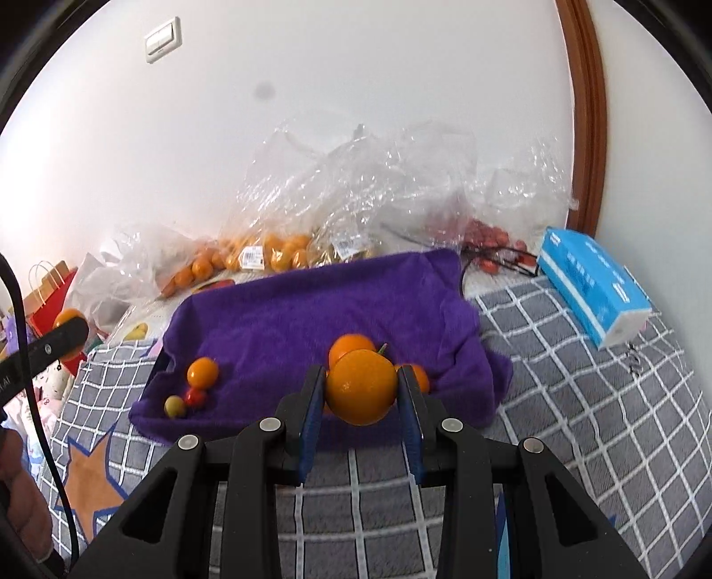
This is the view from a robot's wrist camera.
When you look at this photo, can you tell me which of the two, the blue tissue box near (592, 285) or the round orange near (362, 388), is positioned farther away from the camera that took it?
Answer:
the blue tissue box
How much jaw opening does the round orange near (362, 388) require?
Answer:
about 2.9cm
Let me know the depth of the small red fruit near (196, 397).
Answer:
about 21.9cm
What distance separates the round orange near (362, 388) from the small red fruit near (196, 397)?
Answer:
about 20.5cm
